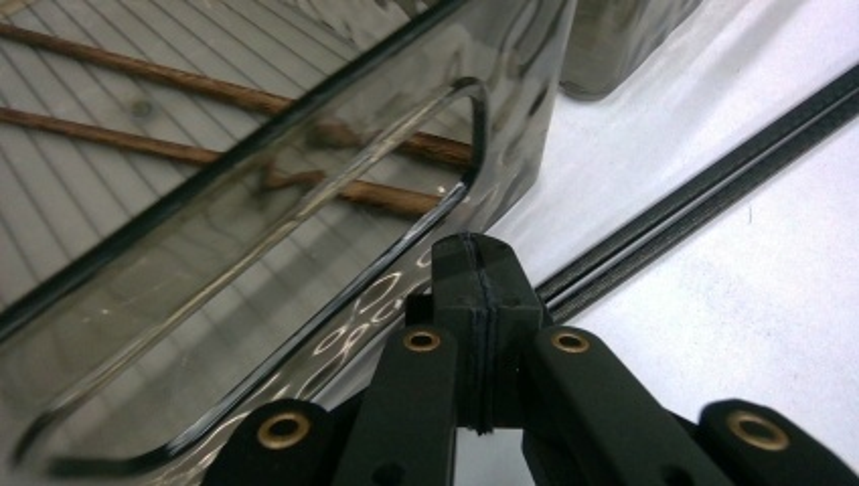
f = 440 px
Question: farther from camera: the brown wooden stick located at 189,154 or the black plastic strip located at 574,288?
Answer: the brown wooden stick

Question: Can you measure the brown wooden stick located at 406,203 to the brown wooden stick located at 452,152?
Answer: approx. 2.3 centimeters

